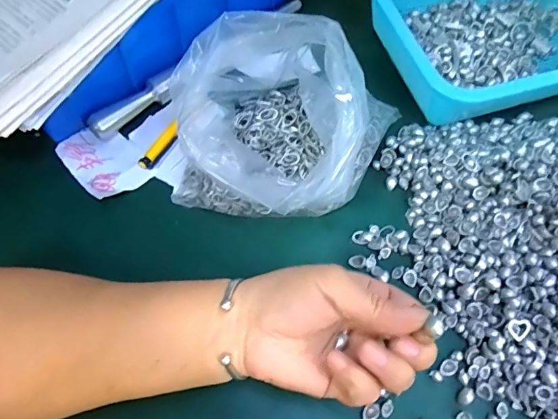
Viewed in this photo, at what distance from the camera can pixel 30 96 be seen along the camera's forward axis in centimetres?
29.3

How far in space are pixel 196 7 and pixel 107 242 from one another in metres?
0.207

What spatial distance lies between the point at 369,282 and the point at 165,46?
26.6 centimetres

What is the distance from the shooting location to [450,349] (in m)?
0.318

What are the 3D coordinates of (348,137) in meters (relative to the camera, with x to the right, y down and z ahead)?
(0.049, -0.050, 0.318)

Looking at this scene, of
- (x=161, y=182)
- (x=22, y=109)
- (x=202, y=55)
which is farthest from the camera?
(x=161, y=182)

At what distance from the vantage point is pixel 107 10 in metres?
0.310

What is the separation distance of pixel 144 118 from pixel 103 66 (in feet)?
0.165

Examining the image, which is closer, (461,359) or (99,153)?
(461,359)

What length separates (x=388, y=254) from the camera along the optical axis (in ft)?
1.143

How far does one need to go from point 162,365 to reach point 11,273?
10.8 cm

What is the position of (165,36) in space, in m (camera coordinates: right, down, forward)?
(-0.094, -0.144, 0.389)

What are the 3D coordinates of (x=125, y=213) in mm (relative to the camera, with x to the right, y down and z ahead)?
(-120, 4, 360)

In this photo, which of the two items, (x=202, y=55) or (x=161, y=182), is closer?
(x=202, y=55)

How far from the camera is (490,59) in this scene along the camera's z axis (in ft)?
1.432

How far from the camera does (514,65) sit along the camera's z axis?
43.6cm

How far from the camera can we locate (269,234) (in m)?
0.361

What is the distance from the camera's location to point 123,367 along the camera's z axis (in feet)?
0.826

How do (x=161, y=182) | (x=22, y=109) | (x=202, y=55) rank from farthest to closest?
(x=161, y=182) → (x=202, y=55) → (x=22, y=109)

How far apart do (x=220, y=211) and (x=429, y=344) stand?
0.627 ft

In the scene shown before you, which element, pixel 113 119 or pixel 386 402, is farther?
pixel 113 119

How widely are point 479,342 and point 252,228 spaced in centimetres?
19.0

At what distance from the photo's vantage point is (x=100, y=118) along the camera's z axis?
384 mm
